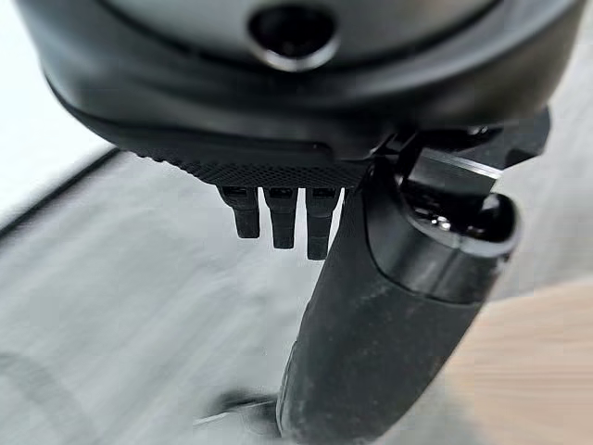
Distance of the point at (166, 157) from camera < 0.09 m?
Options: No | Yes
Yes
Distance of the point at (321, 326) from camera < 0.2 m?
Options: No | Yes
Yes
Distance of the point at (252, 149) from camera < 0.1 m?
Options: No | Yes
Yes
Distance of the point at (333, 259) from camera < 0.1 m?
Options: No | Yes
Yes
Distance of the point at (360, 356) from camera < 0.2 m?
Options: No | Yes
Yes
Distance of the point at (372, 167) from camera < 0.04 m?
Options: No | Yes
No
